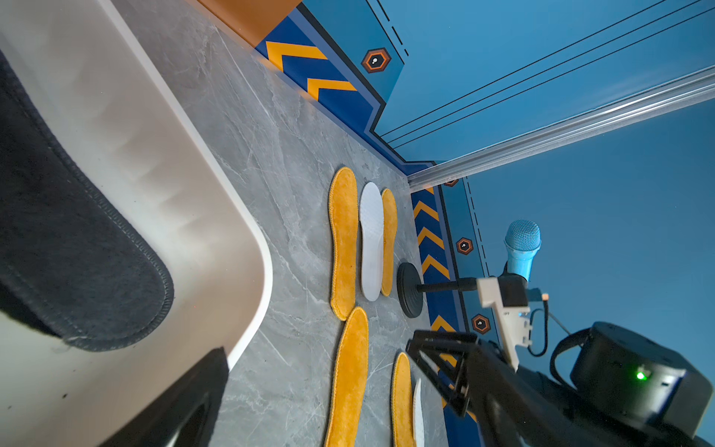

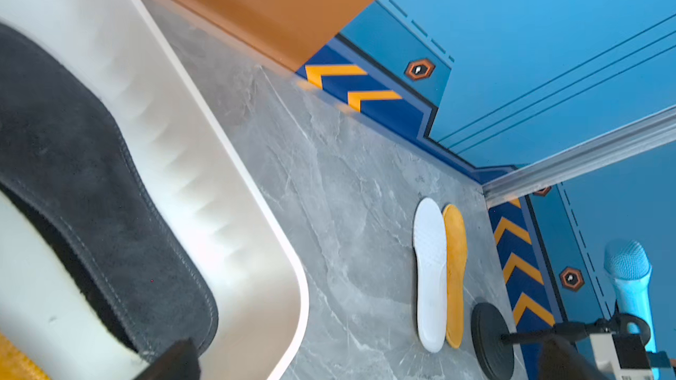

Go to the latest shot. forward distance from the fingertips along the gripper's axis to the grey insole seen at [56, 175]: 136 millimeters.
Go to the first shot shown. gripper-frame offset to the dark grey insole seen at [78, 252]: 157 millimeters left, 7 millimeters up, 58 millimeters forward.
